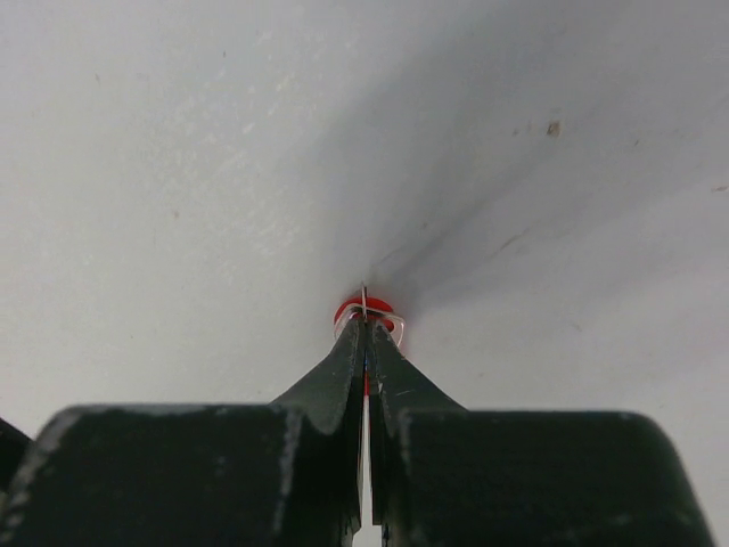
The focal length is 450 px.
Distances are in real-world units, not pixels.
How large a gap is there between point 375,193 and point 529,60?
56mm

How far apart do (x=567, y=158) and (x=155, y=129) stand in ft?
0.404

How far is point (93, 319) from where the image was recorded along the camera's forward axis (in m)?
0.167

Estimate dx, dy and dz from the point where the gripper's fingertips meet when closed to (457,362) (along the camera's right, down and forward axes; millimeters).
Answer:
(35, 17, 24)

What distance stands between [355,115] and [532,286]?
83 millimetres

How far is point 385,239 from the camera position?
14.7 cm

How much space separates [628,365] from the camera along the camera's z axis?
0.173 m

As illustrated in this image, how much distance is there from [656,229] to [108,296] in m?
0.191

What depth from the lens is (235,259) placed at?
152 mm

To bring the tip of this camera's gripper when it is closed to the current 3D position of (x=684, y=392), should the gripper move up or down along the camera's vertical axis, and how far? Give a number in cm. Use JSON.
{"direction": "down", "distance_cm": 3.1}

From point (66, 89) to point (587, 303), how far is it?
0.588 feet

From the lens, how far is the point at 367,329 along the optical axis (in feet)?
0.433

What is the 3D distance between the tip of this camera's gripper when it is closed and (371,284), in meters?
0.016

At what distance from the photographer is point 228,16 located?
0.117 m

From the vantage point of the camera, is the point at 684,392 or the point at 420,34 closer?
the point at 420,34

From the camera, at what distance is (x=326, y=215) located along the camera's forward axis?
0.471 feet

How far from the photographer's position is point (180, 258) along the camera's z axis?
0.501 ft

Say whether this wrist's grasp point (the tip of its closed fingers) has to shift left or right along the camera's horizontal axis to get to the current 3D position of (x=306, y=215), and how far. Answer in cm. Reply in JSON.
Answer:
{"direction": "left", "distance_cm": 1.9}

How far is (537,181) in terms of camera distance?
0.136 m

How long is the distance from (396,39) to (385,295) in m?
0.081

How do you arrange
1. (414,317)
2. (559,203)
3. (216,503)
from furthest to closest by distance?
(414,317)
(559,203)
(216,503)

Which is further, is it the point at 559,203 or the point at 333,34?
the point at 559,203

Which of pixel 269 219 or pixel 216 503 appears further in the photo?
pixel 269 219

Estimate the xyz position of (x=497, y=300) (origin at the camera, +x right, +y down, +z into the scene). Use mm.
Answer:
(45, 8, 158)

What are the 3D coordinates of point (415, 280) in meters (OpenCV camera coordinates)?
(0.016, 0.002, 0.155)

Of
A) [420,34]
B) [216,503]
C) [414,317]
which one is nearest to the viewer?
[216,503]

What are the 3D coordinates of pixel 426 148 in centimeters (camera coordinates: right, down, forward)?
(1.7, -3.8, 13.2)
